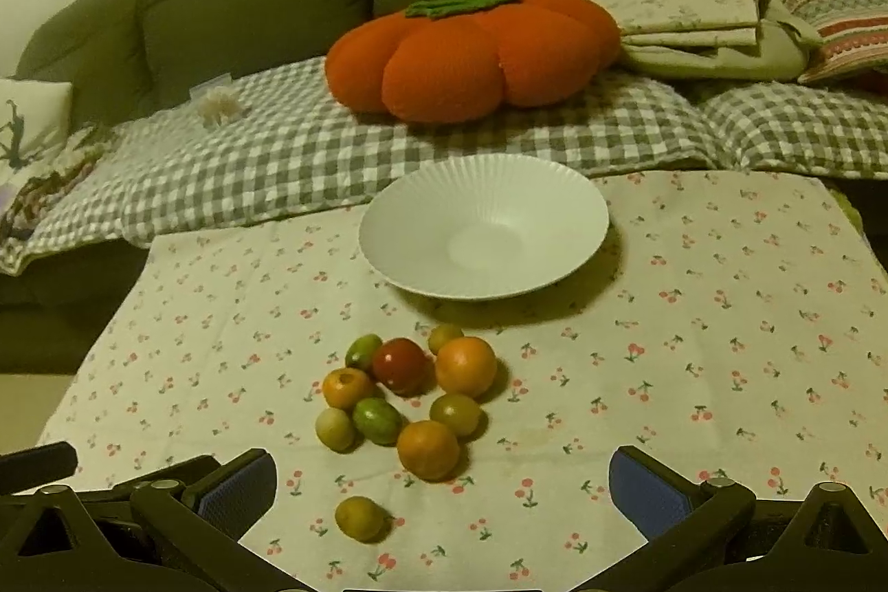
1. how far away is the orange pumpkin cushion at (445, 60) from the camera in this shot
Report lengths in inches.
The camera is separated from the orange pumpkin cushion at (445, 60) by 18.6in.
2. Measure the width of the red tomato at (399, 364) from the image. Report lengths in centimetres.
The red tomato at (399, 364) is roughly 3.8cm across.
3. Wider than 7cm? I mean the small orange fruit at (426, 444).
No.
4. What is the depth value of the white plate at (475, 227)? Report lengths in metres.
Measured from the camera, the white plate at (475, 227) is 0.478m away.
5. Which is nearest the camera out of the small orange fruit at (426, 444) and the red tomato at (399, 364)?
In this photo, of the small orange fruit at (426, 444) and the red tomato at (399, 364), the one closer to the camera is the small orange fruit.
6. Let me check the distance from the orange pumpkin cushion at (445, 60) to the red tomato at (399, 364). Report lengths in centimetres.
The 3D distance between the orange pumpkin cushion at (445, 60) and the red tomato at (399, 364) comes to 32.3cm.
